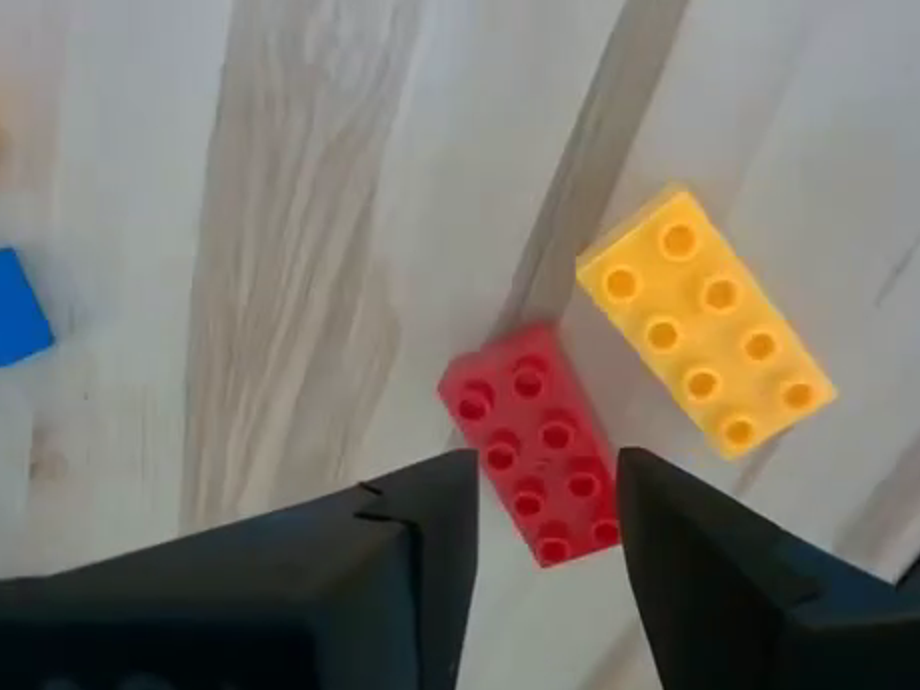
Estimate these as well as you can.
Query: will need to grip the yellow brick seen at (705, 321), how wide is it
Tell me briefly.
Result: Around 3.4 cm across.
Query: Length of the straight line joining the red brick seen at (531, 451) and the yellow brick seen at (705, 321)? Tell me briefly.
Result: Straight line: 5.6 cm.
Query: Estimate the physical length of the yellow brick seen at (705, 321) from the picture. Tell me briefly.
Result: 7.1 cm, roughly.
